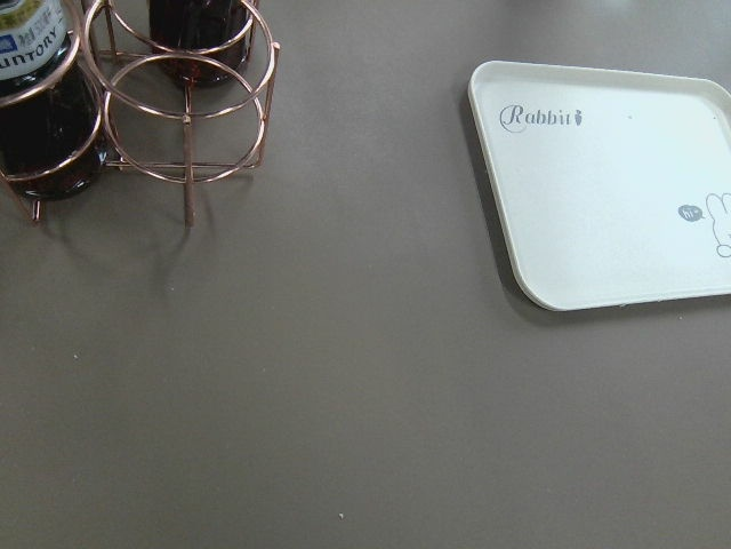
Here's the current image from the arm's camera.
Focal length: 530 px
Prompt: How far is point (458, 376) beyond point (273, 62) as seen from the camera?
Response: Around 10.0 centimetres, I think.

